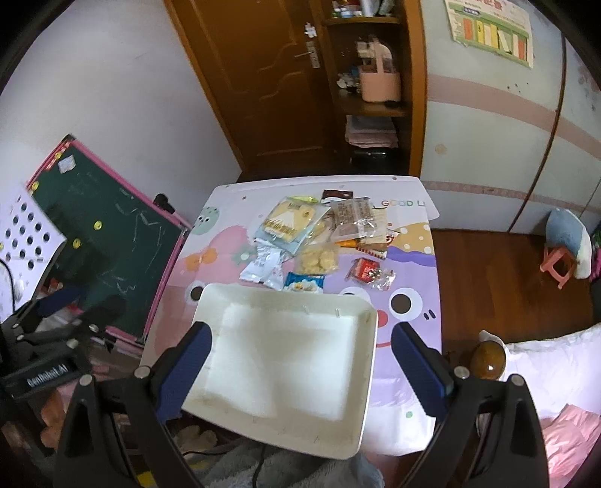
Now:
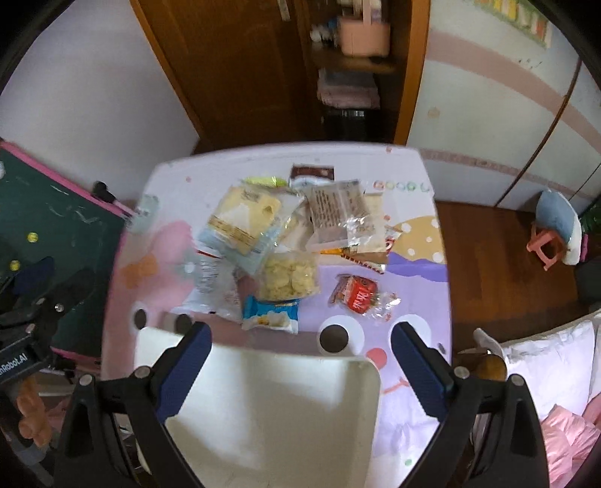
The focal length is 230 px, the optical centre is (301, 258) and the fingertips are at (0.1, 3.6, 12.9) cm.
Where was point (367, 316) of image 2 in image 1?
[372, 286]
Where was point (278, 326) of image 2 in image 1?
[309, 291]
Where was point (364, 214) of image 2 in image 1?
[370, 217]
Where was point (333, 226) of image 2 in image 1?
[349, 224]
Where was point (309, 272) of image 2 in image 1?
[332, 255]
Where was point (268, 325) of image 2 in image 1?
[301, 289]
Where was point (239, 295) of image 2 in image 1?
[282, 270]
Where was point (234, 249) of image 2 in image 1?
[282, 239]
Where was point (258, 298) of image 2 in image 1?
[296, 272]
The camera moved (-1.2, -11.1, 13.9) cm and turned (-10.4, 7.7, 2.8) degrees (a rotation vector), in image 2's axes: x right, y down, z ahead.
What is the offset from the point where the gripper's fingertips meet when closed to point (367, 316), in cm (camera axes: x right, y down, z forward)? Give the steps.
Match in image 1: (372, 286)
Lens distortion: small
Without the rotation = (372, 286) rotated by (10.4, -7.7, -2.8) degrees = (339, 241)
Parallax in y = 241 - 316 = -75 px
Pixels from centre = 241 - 258 = -17 px
Depth = (focal length * move down - pixels from centre * move ahead) / parallax = (230 * (-11.1) - (-17) * 13.9) / (-75) = (-2553 - (-236.3)) / (-75) = -2316.7 / (-75) = 30.9 cm
Right of the camera ≈ 9.3 cm
Down from the camera ≈ 8.2 cm
Offset = (right, down, depth) - fingertips = (9.3, 8.2, 30.9) - (0.1, 3.6, 12.9) = (9.2, 4.6, 18.0) cm
If I closed now, would that point be between the fingertips? no
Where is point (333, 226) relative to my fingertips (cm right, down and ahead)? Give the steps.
Match in image 1: (349, 224)
Lens distortion: small
Without the rotation = (349, 224) rotated by (10.4, -7.7, -2.8) degrees = (316, 179)
Parallax in y = 179 - 226 = -47 px
Pixels from centre = 179 - 258 = -79 px
Depth = (focal length * move down - pixels from centre * move ahead) / parallax = (230 * (-11.1) - (-79) * 13.9) / (-47) = (-2553 - (-1098.1)) / (-47) = -1454.9 / (-47) = 31.0 cm
Right of the camera = (x - centre x) * depth / focal length = (333 - 301) * 31.0 / 230 = 4.3 cm
Down from the camera = (y - centre y) * depth / focal length = (226 - 258) * 31.0 / 230 = -4.3 cm
Offset = (right, down, depth) - fingertips = (4.3, -4.3, 31.0) - (0.1, 3.6, 12.9) = (4.2, -7.9, 18.1) cm
If I closed now, would that point be between the fingertips? no
